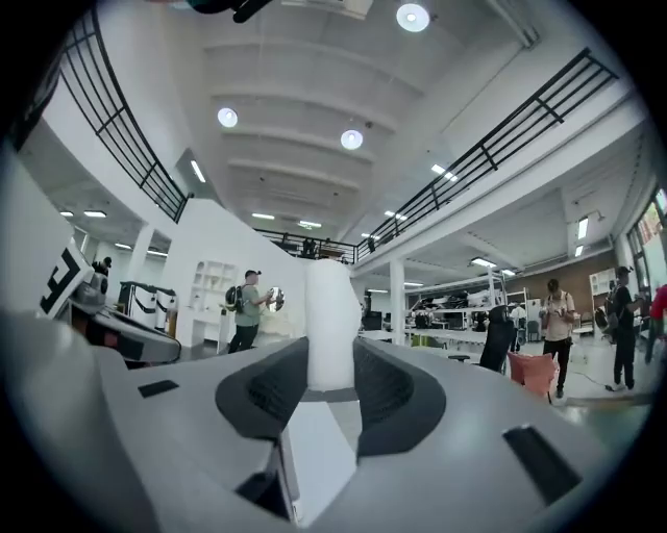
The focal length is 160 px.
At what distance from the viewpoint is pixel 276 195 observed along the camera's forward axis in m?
6.198

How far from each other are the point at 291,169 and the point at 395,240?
14.455 ft

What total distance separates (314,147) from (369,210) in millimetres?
2828

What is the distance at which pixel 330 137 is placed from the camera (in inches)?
157.41

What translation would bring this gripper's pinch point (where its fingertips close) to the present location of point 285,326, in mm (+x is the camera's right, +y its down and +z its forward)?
(-1006, 1218, 2896)

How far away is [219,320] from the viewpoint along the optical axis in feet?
8.513

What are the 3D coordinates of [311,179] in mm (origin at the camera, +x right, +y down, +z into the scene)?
(-889, -3155, 5449)

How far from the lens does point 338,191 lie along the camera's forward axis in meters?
5.967

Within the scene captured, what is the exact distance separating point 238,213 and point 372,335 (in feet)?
25.950

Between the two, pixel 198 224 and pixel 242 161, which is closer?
pixel 198 224

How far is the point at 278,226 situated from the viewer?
8.398 m

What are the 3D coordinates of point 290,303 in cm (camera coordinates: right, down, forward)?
(-97.5, 86.5, 331.7)

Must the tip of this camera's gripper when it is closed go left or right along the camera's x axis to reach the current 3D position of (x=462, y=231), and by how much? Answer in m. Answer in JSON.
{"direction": "right", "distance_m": 1.946}

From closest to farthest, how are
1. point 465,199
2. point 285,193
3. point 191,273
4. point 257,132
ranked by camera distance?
1. point 465,199
2. point 191,273
3. point 257,132
4. point 285,193

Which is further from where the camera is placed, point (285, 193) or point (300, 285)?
point (285, 193)

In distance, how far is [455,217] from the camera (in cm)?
199.4

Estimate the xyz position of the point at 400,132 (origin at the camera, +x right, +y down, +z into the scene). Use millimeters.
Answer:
(1836, -3673, 3467)

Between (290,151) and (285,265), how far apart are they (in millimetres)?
3870

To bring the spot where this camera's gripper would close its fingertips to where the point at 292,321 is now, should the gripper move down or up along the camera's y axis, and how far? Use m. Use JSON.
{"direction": "down", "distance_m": 1.178}

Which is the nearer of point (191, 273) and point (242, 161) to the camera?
point (191, 273)

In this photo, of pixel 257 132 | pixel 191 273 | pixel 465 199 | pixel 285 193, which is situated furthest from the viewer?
pixel 285 193

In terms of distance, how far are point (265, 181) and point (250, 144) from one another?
1589 millimetres

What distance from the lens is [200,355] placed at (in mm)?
1978

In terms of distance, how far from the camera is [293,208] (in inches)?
276.88

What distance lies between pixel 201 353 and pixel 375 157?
6741 millimetres

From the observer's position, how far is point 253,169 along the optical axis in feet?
16.145

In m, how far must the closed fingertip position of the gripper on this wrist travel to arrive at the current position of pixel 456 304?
2.790
